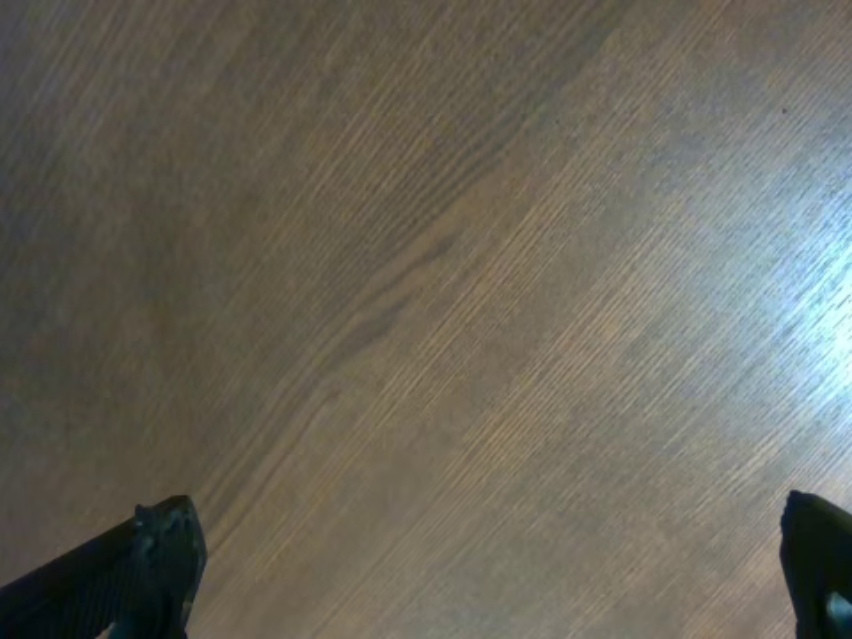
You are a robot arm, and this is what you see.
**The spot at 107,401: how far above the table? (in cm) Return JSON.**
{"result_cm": 0.0}

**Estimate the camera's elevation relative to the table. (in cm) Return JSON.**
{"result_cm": 27.4}

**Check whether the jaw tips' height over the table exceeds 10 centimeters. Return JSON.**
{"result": true}

